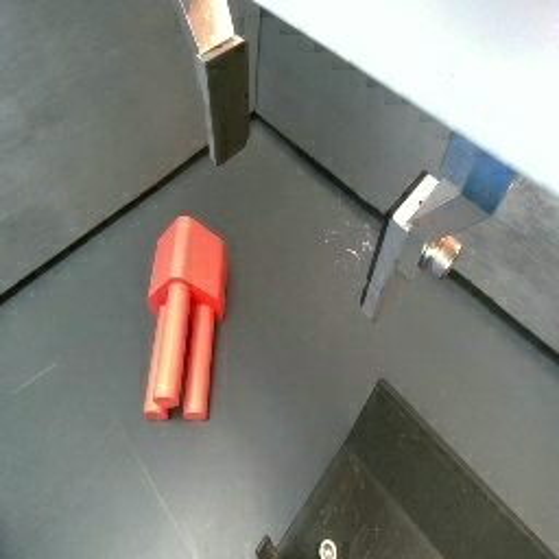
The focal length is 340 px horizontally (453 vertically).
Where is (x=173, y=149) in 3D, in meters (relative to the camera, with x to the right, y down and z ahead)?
(-0.100, -0.099, 0.342)

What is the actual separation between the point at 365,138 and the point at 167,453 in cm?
26.4

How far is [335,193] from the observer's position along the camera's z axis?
340 mm

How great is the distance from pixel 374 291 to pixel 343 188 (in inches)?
8.77

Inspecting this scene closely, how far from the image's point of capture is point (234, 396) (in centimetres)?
24.3

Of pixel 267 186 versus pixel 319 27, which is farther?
pixel 267 186

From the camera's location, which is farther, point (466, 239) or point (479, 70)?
point (466, 239)

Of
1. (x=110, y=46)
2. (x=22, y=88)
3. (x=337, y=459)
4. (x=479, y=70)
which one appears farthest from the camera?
(x=110, y=46)

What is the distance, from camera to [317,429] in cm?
23.3

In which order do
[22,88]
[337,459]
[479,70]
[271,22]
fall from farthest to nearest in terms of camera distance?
1. [271,22]
2. [22,88]
3. [337,459]
4. [479,70]

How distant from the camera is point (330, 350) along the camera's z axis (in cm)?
26.0

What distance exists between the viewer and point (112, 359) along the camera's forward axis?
25.6 cm

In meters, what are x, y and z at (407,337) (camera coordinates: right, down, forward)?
(0.105, 0.033, 0.266)

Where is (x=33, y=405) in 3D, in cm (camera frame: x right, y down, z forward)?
(-16.9, 6.5, 23.9)

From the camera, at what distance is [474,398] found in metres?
0.242

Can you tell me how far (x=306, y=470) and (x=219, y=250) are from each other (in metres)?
0.134

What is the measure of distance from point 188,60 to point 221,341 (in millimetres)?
223

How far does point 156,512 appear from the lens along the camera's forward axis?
0.684 feet

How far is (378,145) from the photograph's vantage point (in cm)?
31.7

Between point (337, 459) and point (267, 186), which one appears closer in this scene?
point (337, 459)

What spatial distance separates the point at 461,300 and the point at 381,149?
0.123 meters

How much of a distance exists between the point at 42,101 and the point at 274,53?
0.750ft

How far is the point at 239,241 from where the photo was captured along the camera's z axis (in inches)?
12.23
